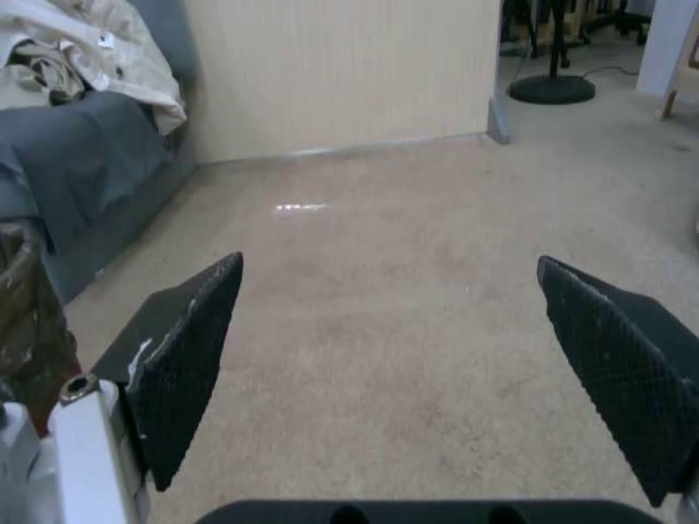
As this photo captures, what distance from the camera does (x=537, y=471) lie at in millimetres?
427

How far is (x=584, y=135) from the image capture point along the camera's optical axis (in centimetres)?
128.0

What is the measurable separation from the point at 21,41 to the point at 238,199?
59.2cm

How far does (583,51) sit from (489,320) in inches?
103.37

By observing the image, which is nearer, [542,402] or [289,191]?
[542,402]

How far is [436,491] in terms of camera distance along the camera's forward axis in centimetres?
41.3

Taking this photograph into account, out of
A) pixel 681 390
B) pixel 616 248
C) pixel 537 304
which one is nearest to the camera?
pixel 681 390

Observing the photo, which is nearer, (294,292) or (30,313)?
(30,313)

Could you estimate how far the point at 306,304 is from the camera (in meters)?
0.70

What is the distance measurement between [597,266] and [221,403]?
74.0 cm

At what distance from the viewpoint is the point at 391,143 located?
4.543 feet

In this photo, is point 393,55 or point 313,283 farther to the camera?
point 393,55

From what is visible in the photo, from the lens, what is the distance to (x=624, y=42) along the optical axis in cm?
265.5

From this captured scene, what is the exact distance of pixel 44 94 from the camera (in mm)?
837

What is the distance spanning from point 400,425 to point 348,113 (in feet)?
3.43

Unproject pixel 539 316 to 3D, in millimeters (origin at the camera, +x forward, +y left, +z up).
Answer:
(628, -340, -69)

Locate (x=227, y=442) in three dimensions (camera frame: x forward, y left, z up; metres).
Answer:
(0.480, 0.164, -0.181)

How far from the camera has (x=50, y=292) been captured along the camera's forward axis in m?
0.41

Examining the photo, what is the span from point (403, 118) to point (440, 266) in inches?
28.42

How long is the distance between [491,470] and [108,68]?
111.9 centimetres

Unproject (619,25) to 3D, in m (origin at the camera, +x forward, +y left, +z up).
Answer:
(2.767, -2.131, 1.415)

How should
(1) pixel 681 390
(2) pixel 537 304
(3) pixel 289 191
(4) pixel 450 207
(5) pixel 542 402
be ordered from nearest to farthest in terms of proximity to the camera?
(1) pixel 681 390, (5) pixel 542 402, (2) pixel 537 304, (4) pixel 450 207, (3) pixel 289 191

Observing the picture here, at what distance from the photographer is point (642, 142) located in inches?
46.80
